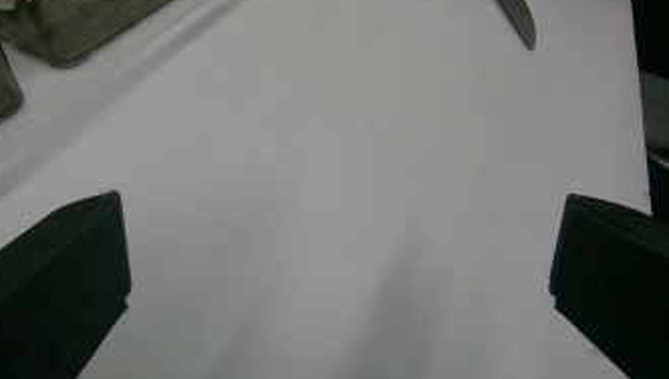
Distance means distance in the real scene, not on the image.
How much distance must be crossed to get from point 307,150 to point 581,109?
0.507 feet

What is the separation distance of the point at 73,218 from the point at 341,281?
0.323ft

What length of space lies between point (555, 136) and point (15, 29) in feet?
0.856

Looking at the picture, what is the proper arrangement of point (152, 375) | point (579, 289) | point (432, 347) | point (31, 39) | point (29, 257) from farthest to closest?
point (31, 39) > point (432, 347) > point (152, 375) > point (579, 289) > point (29, 257)

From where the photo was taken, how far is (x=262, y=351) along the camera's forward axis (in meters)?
0.134

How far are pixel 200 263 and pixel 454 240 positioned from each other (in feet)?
0.315

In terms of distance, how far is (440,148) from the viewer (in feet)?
0.674

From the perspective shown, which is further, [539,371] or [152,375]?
[539,371]

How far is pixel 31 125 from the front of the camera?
6.75 inches

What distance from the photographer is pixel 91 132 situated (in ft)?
0.575

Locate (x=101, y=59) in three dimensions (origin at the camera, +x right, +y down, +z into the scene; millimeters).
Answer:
(-114, -63, 203)

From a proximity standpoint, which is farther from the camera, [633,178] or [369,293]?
[633,178]

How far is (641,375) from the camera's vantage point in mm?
74

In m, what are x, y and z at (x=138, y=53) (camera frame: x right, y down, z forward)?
(-0.099, -0.068, 0.211)

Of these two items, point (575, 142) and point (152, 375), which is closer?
point (152, 375)

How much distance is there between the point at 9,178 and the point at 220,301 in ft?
0.312

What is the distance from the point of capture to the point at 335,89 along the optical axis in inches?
8.62

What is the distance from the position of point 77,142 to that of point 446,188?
15.5 centimetres

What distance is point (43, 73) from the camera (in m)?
0.191

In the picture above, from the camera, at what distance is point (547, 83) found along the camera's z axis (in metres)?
0.254

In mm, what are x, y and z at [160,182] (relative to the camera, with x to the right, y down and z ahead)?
(-68, -3, 166)

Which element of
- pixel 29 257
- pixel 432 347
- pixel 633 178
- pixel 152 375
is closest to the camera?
pixel 29 257

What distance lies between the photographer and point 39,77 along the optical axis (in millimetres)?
189
